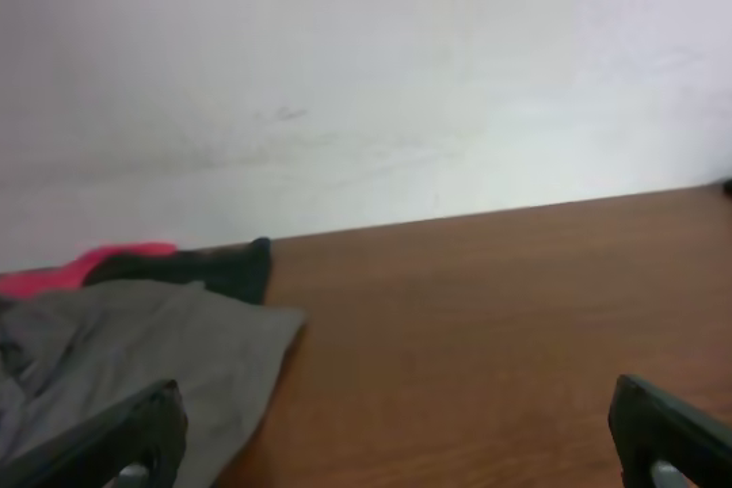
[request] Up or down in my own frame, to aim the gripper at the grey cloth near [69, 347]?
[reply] You'd move down.
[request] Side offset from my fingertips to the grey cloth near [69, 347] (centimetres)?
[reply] Approximately 26.3 centimeters left.
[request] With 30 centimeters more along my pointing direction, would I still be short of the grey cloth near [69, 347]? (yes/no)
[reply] No.
